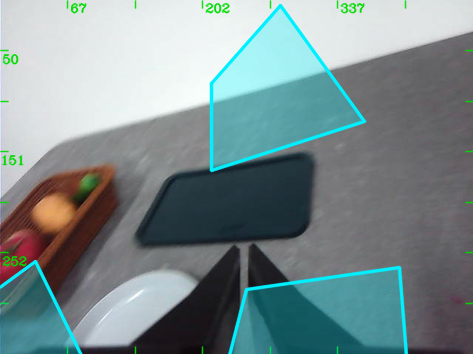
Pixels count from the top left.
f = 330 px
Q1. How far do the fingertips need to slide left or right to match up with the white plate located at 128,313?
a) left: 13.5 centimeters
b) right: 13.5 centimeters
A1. a)

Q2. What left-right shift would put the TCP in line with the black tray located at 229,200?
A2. Left: 1.9 centimeters

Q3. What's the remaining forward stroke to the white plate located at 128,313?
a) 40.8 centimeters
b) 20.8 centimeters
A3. b)

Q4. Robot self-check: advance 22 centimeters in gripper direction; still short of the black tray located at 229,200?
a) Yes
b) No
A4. a)

